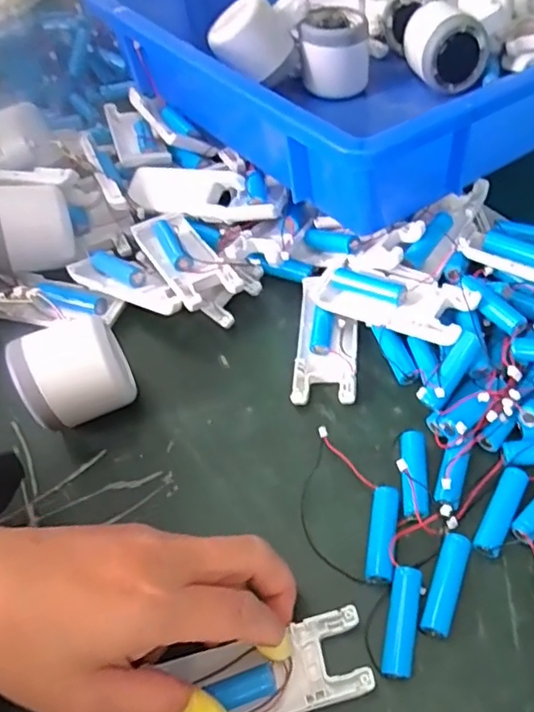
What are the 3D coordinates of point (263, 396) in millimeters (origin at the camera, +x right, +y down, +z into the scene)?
(1, 28, 375)

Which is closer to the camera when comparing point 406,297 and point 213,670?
point 213,670

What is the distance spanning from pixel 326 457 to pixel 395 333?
3.59 inches

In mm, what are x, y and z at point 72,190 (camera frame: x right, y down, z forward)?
(-139, -119, 480)

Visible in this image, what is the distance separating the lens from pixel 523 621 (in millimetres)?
260

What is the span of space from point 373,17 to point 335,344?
35.2 centimetres

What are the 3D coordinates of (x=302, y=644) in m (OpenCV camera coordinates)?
(0.018, 0.144, 0.276)

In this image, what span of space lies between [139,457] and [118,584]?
13.7 centimetres

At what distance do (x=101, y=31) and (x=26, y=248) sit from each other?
0.28m

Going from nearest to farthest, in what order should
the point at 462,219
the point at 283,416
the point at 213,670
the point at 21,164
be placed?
the point at 213,670 → the point at 283,416 → the point at 462,219 → the point at 21,164

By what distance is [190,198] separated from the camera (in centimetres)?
46.3

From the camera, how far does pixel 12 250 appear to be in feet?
1.50

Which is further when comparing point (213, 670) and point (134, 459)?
point (134, 459)

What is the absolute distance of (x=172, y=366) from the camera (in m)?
0.41

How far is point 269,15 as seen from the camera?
0.49 metres

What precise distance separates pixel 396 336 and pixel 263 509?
0.14 m

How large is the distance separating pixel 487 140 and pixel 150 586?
335 mm

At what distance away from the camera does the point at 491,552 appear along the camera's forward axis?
28.1 centimetres

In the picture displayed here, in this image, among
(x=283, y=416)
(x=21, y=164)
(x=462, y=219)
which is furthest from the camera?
(x=21, y=164)

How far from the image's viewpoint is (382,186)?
14.12 inches

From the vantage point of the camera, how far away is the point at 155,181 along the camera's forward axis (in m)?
0.49

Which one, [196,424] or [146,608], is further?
[196,424]

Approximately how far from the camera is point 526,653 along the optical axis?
0.25 m
